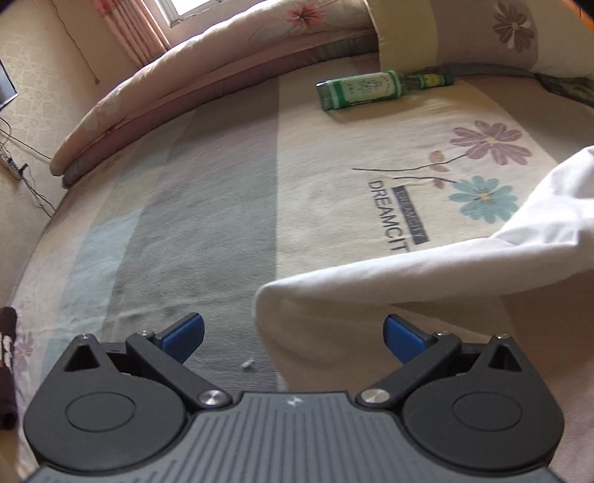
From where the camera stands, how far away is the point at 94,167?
2.493 feet

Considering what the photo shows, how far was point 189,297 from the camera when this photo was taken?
25.5cm

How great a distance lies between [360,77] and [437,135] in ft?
0.520

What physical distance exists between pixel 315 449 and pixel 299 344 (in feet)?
0.435

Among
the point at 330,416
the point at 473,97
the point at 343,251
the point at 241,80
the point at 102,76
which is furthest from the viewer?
the point at 102,76

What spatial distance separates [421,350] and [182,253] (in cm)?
27.1

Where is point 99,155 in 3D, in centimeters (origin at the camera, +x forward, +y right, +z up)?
(73.3, -66.6, 32.7)

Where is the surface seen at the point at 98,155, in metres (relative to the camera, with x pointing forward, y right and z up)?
(0.733, -0.668, 0.326)

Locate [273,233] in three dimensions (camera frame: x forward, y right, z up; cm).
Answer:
(27.0, -2.0, 1.7)

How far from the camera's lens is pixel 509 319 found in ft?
0.485

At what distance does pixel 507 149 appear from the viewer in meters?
0.241

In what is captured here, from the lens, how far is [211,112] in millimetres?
585

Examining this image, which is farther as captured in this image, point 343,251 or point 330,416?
point 343,251

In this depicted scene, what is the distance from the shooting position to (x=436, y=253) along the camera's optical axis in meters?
0.144

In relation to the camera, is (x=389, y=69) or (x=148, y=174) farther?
(x=148, y=174)

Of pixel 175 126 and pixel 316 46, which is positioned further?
pixel 175 126

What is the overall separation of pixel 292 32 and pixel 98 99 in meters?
2.061

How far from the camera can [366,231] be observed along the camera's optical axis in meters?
0.236

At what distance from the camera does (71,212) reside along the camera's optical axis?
23.28 inches

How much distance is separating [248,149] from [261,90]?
0.939 feet

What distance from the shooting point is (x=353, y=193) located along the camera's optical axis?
0.887 ft

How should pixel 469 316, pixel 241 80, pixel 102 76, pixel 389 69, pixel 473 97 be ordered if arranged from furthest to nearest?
pixel 102 76 > pixel 241 80 > pixel 389 69 > pixel 473 97 > pixel 469 316

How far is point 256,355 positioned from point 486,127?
38.0 cm
